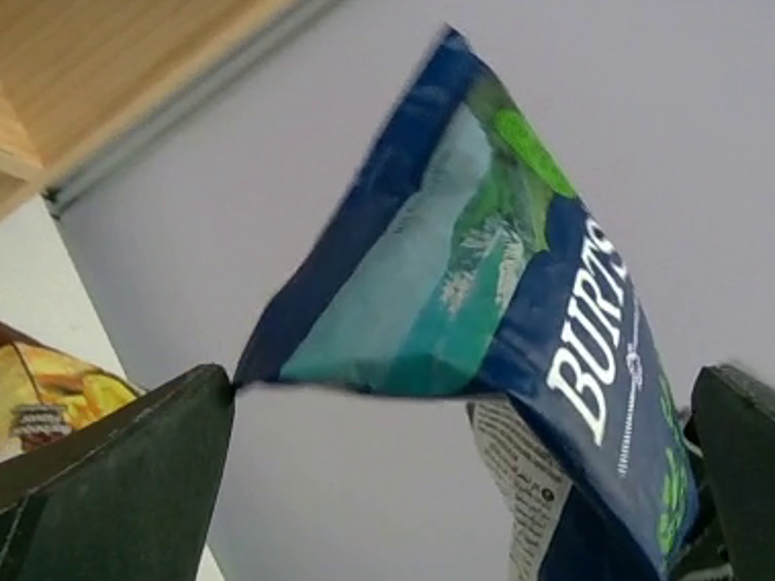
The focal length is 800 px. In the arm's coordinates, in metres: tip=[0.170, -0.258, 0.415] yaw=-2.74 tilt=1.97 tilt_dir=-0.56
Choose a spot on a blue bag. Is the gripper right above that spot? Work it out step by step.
Blue bag: at (461, 277)
Spot straight below the gripper: (469, 393)
Gap right in the picture: about -0.019 m
Gap up in the picture: about -0.005 m, after correcting for the viewing angle (in raw pixels, the point is above the landing spot)
Picture right, in the arm's axes = (cos(yaw), sin(yaw)) = (cos(-2.74), sin(-2.74)) = (-0.920, -0.391)
Picture up, in the arm's axes = (-sin(yaw), cos(yaw)) = (0.391, -0.920)
Move = gap right * picture right + gap up * picture up = -0.019 * (-0.920, -0.391) + (-0.005) * (0.391, -0.920) = (0.016, 0.012) m
Goal = tip + move = (0.170, -0.258) + (0.016, 0.012) = (0.186, -0.246) m
Distance to move = sqrt(0.016^2 + 0.012^2) = 0.02000 m
Lined up (within 0.02 m)? 0.02000 >= 0.02, so no
